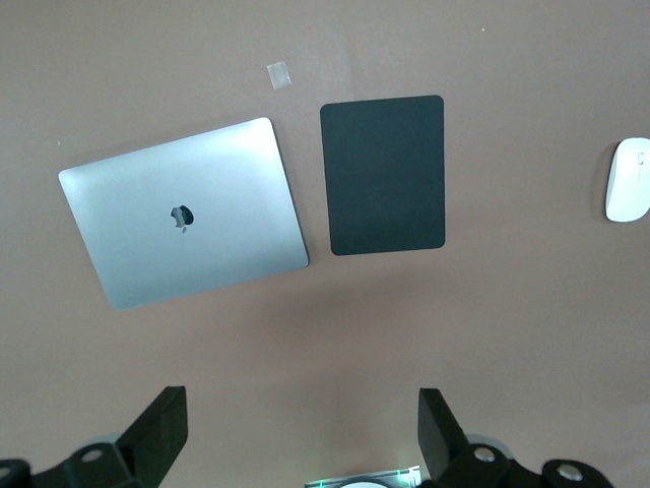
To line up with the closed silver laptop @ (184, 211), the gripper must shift left.
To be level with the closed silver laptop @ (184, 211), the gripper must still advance 38.6 centimetres.
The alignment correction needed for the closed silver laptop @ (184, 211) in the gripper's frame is 18.9 centimetres left and 7.9 centimetres up.
